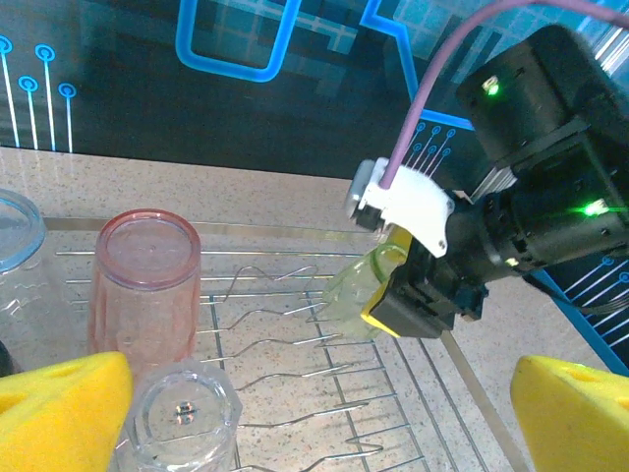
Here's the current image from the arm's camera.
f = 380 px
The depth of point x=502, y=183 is eighty centimetres.
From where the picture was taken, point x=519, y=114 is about twenty-two centimetres away.
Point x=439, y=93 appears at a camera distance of sixty-two centimetres.
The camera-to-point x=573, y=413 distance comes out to seven centimetres.
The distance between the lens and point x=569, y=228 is twenty-two centimetres.
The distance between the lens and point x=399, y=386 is forty-three centimetres.
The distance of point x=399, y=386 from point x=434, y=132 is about forty-five centimetres.
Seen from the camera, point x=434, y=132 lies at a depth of sixty-eight centimetres.
